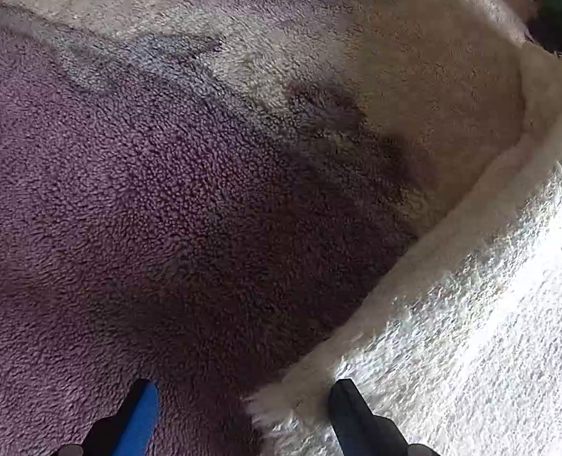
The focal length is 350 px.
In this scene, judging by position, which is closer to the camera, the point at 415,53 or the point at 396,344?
the point at 396,344

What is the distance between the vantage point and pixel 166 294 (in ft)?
0.450

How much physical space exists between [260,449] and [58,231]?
5.43 inches

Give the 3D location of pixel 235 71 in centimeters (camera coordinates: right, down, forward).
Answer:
(-2.1, -8.4, 16.7)

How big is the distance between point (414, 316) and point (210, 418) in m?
0.099

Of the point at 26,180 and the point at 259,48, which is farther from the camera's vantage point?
the point at 259,48

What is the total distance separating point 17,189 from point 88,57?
0.265ft

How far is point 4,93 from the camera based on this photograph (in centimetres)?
13.5

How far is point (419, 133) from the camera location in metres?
0.189

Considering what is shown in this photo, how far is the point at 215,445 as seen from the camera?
0.128 meters

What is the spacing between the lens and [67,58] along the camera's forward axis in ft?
0.481

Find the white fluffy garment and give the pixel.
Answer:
(489, 306)

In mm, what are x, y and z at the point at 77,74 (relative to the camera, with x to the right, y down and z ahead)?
(-102, -88, 147)

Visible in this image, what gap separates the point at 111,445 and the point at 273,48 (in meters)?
0.195

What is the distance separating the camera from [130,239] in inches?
5.48

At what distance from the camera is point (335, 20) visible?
19.1 centimetres

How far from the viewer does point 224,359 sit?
137mm

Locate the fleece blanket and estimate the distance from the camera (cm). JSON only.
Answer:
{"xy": [57, 226], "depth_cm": 13.2}
